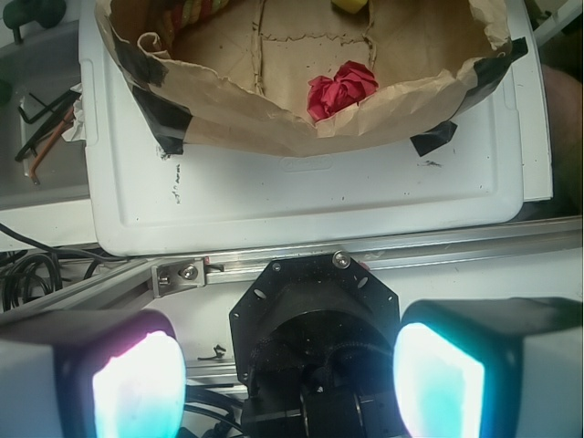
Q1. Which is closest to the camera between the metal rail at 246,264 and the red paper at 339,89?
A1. The red paper

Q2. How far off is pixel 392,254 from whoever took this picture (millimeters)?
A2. 283 mm

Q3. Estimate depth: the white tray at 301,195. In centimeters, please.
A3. 28.3 cm

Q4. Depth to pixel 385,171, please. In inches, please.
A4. 10.9 in

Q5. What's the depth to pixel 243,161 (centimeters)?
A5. 28.3 cm

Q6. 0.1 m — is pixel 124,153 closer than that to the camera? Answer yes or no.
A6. No

